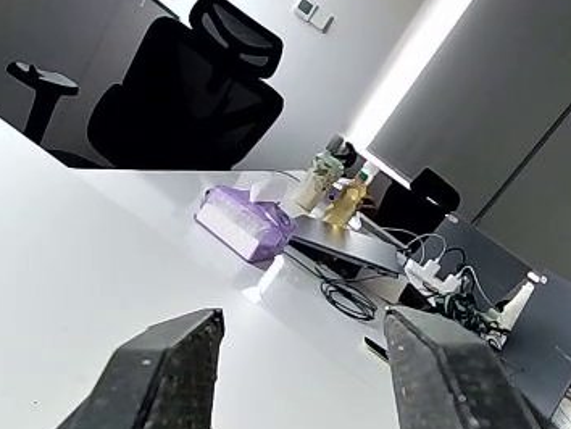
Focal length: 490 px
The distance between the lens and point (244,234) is 0.625 meters.
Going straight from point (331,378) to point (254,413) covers 0.151 meters.
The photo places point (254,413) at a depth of 0.326 meters.
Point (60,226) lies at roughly 0.404 meters from the camera.
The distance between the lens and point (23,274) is 0.314 meters.
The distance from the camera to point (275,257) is 0.706 meters.
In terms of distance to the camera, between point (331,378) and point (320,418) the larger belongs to point (331,378).
